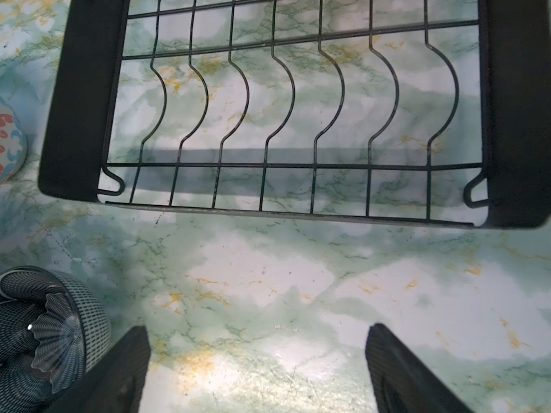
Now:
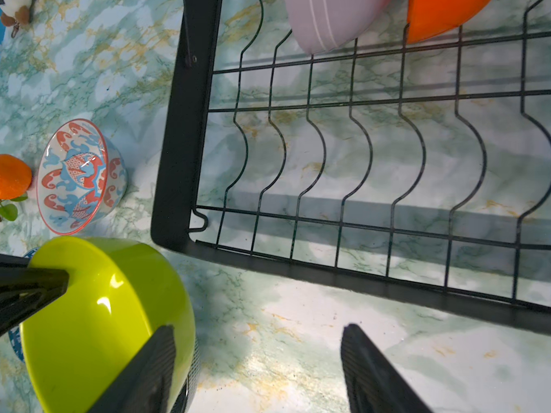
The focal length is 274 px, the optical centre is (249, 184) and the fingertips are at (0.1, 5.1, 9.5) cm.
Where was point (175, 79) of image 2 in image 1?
[74, 8]
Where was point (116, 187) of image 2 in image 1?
[5, 148]
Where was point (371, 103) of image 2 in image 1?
[292, 43]
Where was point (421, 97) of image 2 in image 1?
[338, 33]
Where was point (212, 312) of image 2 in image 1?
[129, 288]
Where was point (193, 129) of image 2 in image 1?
[104, 78]
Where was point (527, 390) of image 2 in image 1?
[445, 314]
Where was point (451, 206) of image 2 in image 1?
[369, 139]
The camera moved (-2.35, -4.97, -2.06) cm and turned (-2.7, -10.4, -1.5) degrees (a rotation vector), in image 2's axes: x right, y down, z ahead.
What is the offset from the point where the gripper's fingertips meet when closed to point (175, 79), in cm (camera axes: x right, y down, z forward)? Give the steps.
Same point in image 1: (74, 8)
Lens distortion: small
Corrected for the turn = (74, 8) rotated by (2.7, 10.4, 1.5) degrees = (138, 3)
Parallax in y = 3 - 79 = -76 px
Pixels from centre = 3 - 184 = -181 px
Depth = (focal length * move down - pixels from centre * move ahead) / parallax = (274 * (-4.97) - (-181) * (-2.06)) / (-76) = (-1361.78 - 372.86) / (-76) = -1734.64 / (-76) = 22.8 cm
Right of the camera ~ -6.2 cm
Down from the camera ~ -8.2 cm
From the fingertips = (right, down, depth) - fingertips = (-6.2, -8.2, 22.8) - (0.1, 5.1, 9.5) = (-6.3, -13.3, 13.3) cm
Would closing now pinch that exact spot? no
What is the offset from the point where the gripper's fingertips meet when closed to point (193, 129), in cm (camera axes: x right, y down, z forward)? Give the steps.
Same point in image 1: (104, 78)
Lens distortion: small
Corrected for the turn = (104, 78) rotated by (2.7, 10.4, 1.5) degrees = (163, 68)
Parallax in y = 68 - 129 = -61 px
Pixels from centre = 68 - 184 = -116 px
Depth = (focal length * move down - pixels from centre * move ahead) / parallax = (274 * (-4.97) - (-116) * (-2.06)) / (-61) = (-1361.78 - 238.96) / (-61) = -1600.74 / (-61) = 26.2 cm
Right of the camera ~ -5.3 cm
Down from the camera ~ -4.9 cm
From the fingertips = (right, down, depth) - fingertips = (-5.3, -4.9, 26.2) - (0.1, 5.1, 9.5) = (-5.4, -10.0, 16.7) cm
Would closing now pinch that exact spot? no
